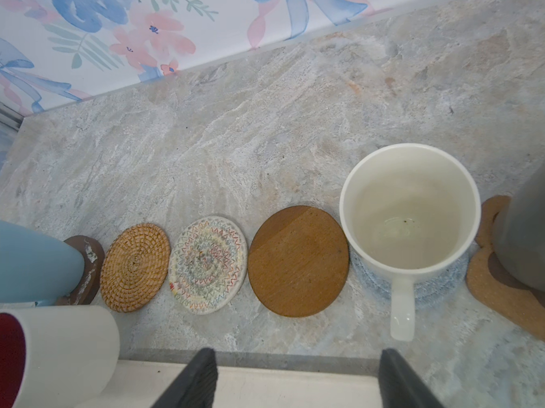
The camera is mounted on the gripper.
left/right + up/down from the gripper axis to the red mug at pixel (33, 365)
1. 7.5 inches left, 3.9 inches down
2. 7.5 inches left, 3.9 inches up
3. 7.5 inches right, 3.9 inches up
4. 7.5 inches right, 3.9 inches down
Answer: 1.
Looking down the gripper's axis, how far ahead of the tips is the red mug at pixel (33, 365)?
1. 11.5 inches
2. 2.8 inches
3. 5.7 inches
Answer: 2.
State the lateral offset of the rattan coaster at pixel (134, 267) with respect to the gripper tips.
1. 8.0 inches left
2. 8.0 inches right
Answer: 1.
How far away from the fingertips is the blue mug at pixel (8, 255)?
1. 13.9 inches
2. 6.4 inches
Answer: 1.
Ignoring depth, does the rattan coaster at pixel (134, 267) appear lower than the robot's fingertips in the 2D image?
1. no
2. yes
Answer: 1.
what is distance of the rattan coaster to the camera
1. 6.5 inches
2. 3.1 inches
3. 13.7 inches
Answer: 3.
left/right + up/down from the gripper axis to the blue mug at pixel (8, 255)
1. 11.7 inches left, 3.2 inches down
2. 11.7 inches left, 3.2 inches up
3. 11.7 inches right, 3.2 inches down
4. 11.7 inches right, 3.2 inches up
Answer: 1.
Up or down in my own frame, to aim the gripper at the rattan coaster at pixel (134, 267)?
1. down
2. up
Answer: 1.
